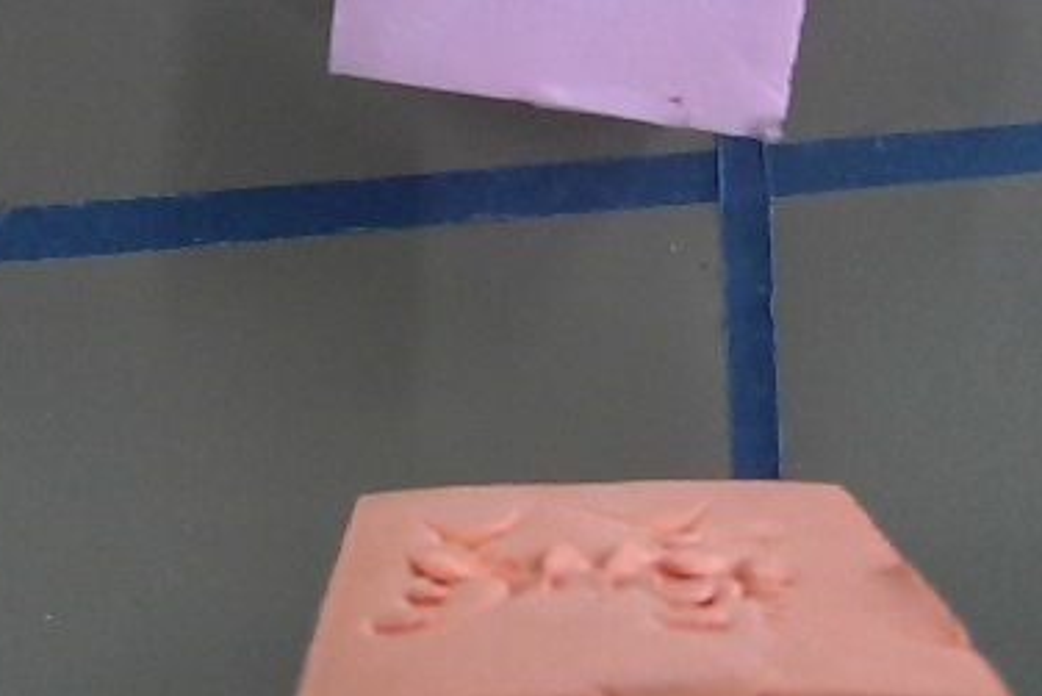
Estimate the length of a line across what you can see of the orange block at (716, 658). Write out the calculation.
Physical span ≈ 6.3 cm
Edge pixels: (308, 658), (979, 658)
Span in the image = 979 - 308 = 671 px
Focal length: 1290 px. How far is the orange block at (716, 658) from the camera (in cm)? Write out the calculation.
Distance from the camera = focal length × physical span / span in the image = 1290 × 6.3 / 671 = 12.1 cm
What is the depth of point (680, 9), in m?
0.180
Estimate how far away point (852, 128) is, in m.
0.246
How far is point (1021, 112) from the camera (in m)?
0.249
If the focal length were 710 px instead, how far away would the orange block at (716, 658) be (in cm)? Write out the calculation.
Distance from the camera = focal length × physical span / span in the image = 710 × 6.3 / 671 = 6.7 cm
